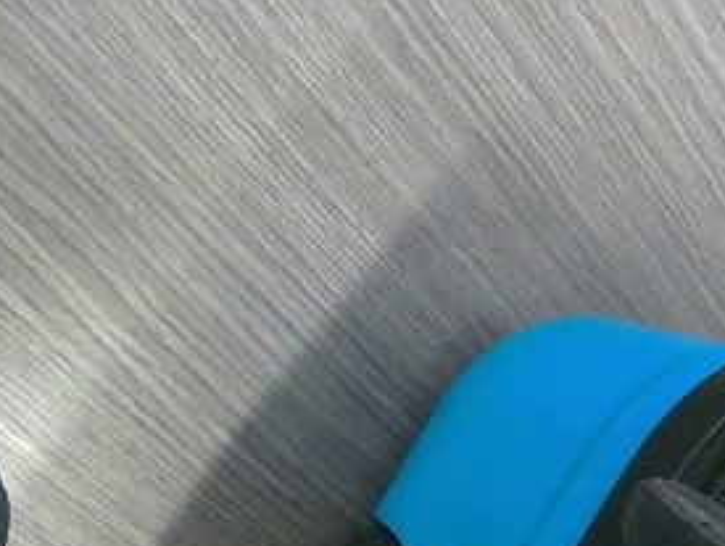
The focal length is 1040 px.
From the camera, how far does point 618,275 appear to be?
0.351m

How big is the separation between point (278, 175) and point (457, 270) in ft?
0.219

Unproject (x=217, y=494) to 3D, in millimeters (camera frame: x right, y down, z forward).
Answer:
(-40, 61, 283)

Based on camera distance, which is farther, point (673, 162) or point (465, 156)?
point (673, 162)

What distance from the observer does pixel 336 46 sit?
28.7cm

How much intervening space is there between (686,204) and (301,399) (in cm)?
15.9

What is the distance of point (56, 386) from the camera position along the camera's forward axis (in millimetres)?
257

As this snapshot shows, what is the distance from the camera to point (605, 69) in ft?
1.105

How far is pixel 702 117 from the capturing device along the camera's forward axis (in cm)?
36.2

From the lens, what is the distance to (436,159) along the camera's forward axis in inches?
12.10

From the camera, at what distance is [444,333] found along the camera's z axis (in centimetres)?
31.6

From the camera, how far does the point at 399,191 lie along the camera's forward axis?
30.2cm

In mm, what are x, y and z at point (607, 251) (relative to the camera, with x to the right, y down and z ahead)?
(81, -7, 346)

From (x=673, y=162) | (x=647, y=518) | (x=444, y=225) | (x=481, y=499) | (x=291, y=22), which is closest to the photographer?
(x=647, y=518)

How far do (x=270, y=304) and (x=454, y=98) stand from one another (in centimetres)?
8.2

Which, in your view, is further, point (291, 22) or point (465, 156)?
point (465, 156)

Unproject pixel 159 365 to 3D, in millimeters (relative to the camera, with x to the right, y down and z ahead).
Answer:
(-53, 24, 270)

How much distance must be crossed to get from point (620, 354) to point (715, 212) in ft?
0.442

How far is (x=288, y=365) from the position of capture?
290mm

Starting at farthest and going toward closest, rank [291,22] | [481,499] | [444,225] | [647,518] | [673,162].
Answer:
[673,162]
[444,225]
[291,22]
[481,499]
[647,518]

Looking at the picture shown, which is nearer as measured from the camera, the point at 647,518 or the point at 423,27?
the point at 647,518

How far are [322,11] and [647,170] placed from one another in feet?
0.430

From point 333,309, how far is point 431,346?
37mm
